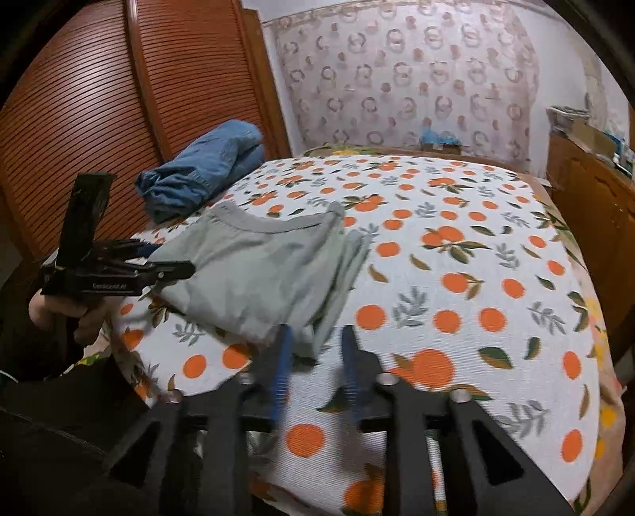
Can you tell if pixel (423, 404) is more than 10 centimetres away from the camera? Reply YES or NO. NO
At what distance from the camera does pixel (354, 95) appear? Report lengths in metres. Close to 1.719 metres.
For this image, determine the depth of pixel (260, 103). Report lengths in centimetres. Looks like 118.0 centimetres.
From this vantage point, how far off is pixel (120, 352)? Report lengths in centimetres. 24.6 centimetres.
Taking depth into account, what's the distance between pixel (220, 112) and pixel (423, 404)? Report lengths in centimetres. About 134.7 centimetres.
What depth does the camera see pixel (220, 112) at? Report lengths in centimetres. Its depth is about 97.7 centimetres.
